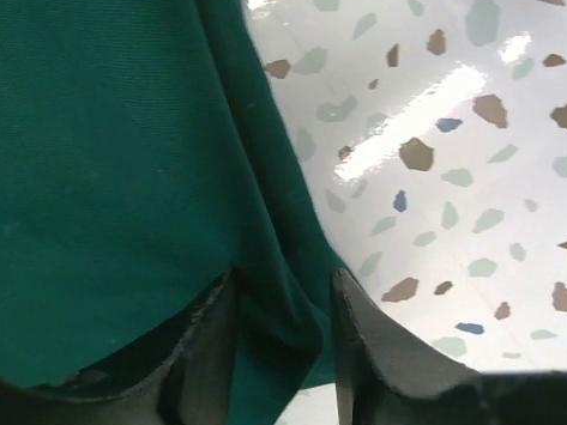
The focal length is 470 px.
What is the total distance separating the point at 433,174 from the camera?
0.740ft

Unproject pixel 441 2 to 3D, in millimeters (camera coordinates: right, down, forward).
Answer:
(70, -93, 199)

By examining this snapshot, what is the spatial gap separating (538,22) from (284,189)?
13.9 cm

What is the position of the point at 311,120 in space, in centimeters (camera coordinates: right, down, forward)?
(1.3, -4.3, 21.7)

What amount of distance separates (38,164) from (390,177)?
0.490 ft

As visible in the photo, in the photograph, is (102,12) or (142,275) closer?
(102,12)

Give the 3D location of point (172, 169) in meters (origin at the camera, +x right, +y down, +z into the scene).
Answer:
(-0.037, -0.014, 0.156)

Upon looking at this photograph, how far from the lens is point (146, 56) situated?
144 millimetres

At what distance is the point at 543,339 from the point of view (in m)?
0.258

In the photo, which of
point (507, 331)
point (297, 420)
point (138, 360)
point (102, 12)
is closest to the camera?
point (138, 360)

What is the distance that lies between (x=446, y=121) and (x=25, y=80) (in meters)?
0.172

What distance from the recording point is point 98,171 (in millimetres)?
159

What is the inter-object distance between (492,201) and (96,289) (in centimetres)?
18.5

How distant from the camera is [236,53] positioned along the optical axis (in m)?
0.175

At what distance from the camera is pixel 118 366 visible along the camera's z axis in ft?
0.262

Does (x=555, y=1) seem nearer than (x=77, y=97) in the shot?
No

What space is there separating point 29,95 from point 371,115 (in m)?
0.138

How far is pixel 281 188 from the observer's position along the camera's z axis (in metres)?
0.189

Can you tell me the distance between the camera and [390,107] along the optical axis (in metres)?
0.214

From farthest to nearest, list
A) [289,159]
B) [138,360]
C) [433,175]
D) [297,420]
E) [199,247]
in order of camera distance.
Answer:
[297,420] → [433,175] → [289,159] → [199,247] → [138,360]

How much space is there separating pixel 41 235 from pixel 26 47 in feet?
0.210

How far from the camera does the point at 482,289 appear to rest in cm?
24.7

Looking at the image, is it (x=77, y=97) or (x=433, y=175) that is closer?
(x=77, y=97)
